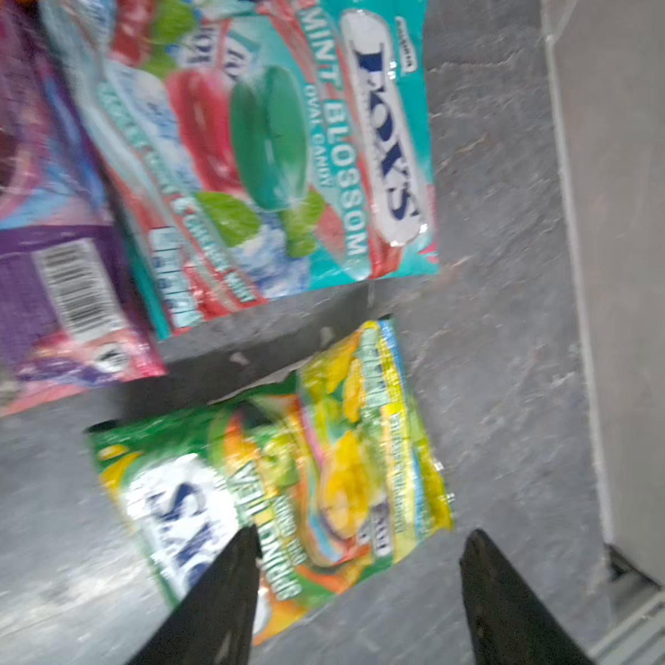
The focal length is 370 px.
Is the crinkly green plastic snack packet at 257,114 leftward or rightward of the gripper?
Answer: Left, no doubt.
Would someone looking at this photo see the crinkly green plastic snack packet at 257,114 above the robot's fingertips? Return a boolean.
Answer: True.
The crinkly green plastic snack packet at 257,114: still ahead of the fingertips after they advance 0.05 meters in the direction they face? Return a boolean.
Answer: True
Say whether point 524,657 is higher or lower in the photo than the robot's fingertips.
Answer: Point 524,657 is lower in the photo.
